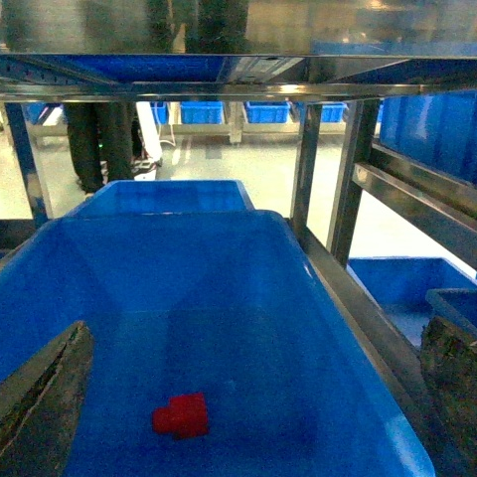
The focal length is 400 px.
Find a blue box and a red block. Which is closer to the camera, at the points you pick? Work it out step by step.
Blue box: pixel (333, 328), depth ≈ 32.3 cm
Red block: pixel (180, 415), depth ≈ 41.1 cm
Depths: 32.3 < 41.1
Closer to the camera: blue box
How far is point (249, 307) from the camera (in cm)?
63.5
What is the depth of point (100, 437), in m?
0.423
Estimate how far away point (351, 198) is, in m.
0.960
